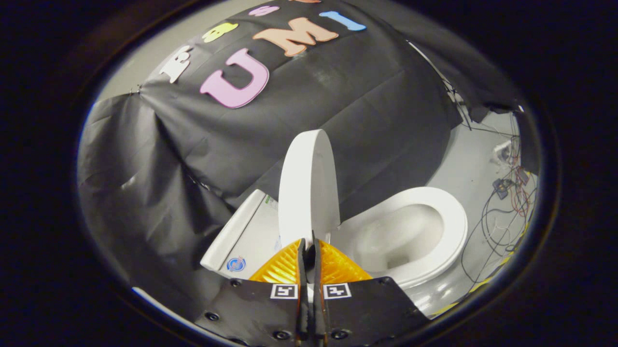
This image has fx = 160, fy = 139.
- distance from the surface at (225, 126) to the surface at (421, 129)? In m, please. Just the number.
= 0.912
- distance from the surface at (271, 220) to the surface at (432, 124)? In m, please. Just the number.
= 0.896
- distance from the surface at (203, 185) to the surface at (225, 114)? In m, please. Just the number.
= 0.384
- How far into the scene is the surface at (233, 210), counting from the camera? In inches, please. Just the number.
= 24.7
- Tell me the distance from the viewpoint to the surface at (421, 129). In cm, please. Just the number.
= 61.2
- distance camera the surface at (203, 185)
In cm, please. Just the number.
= 61.3
